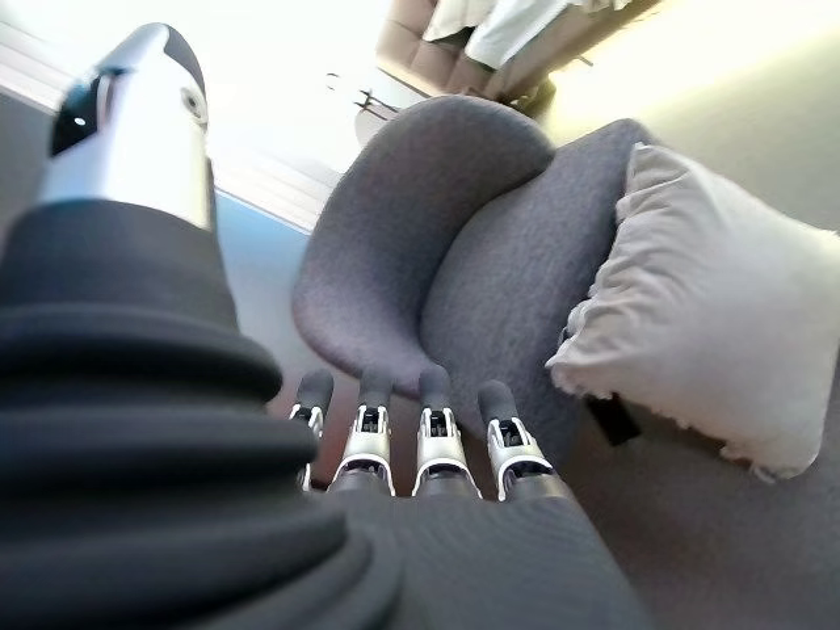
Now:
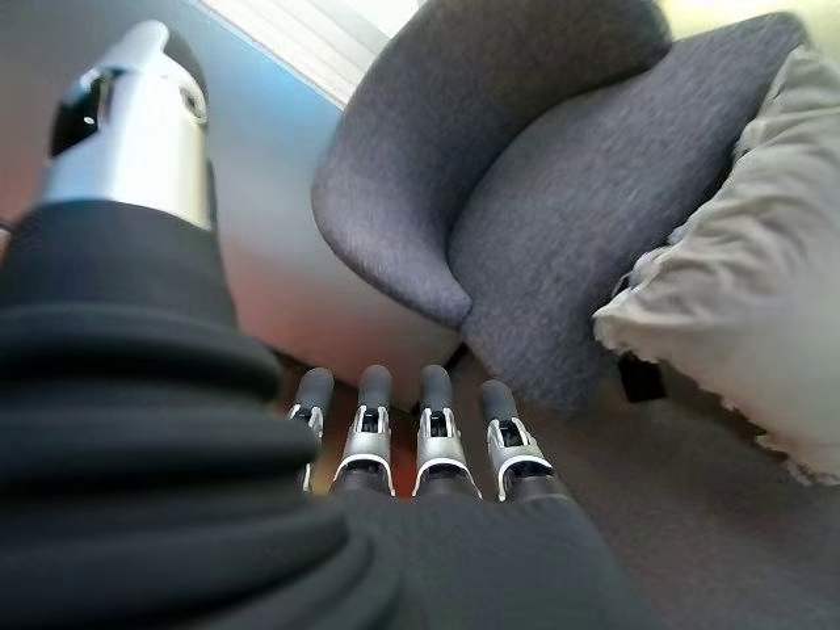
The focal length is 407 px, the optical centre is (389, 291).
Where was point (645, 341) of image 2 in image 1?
[593, 380]
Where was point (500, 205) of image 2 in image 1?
[456, 290]
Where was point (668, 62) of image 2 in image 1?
[554, 165]
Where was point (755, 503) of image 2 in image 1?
[740, 515]
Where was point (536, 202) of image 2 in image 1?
[483, 283]
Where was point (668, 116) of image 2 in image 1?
[561, 204]
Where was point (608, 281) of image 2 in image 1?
[553, 336]
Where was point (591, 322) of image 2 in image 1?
[547, 372]
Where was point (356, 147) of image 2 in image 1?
[325, 263]
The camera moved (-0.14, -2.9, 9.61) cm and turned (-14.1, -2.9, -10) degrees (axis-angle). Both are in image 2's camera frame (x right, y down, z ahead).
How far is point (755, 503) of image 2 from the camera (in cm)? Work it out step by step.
In image 1: (740, 515)
Lens distortion: too large to triangulate
Depth by eye: about 59.5 cm
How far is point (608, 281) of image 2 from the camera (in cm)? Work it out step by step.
In image 1: (553, 336)
Lens distortion: small
With the camera's turn undone = (553, 336) rotated by (14.1, 2.9, 10) degrees = (575, 266)
Disparity in x = 575 - 608 = -33 px
Pixels from centre = 575 - 389 = 186 px
Depth = (focal length * move right - pixels from centre * move ahead) / disparity = (407 * (-0.14) - 186 * 9.61) / (-33) = (-56.98 - 1787.46) / (-33) = -1844.44 / (-33) = 55.9 cm
